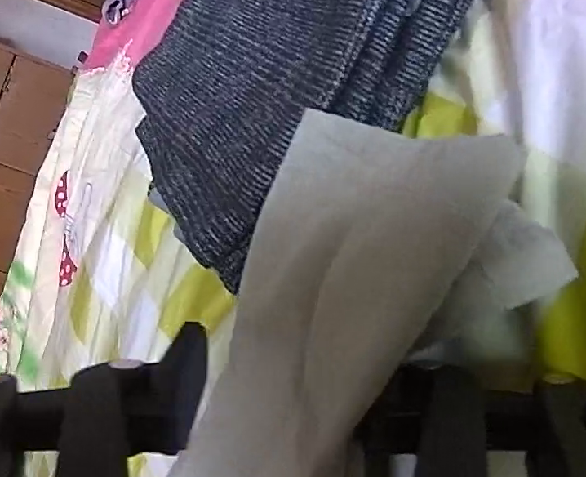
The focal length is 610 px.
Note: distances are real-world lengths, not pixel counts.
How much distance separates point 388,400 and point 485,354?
0.032m

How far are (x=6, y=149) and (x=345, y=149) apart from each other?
2273 mm

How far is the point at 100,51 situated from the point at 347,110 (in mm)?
920

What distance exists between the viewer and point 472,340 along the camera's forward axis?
0.405 ft

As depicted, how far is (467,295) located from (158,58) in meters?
0.257

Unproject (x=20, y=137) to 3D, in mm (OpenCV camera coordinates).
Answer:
(-1040, -375, 2134)

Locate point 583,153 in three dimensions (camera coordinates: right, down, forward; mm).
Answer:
(66, -18, 125)

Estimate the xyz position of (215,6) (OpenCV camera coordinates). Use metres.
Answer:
(-0.040, -0.121, 0.301)

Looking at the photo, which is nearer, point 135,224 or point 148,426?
point 148,426

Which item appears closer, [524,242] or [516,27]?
[524,242]

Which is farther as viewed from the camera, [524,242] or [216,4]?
[216,4]

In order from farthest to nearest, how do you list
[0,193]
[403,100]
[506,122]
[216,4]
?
[0,193], [216,4], [403,100], [506,122]

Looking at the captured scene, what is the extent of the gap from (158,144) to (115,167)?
0.995ft

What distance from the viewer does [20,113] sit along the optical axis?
2.116 metres

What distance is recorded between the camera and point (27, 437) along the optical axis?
0.086 meters

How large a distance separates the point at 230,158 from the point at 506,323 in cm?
12.8

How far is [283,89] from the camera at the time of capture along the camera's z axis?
223 millimetres

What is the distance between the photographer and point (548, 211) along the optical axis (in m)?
0.130

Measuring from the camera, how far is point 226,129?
23.4cm

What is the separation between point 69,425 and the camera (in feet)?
0.249

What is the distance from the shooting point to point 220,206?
244 millimetres

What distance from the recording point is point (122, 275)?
1.466ft

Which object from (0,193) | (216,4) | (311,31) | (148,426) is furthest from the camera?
(0,193)
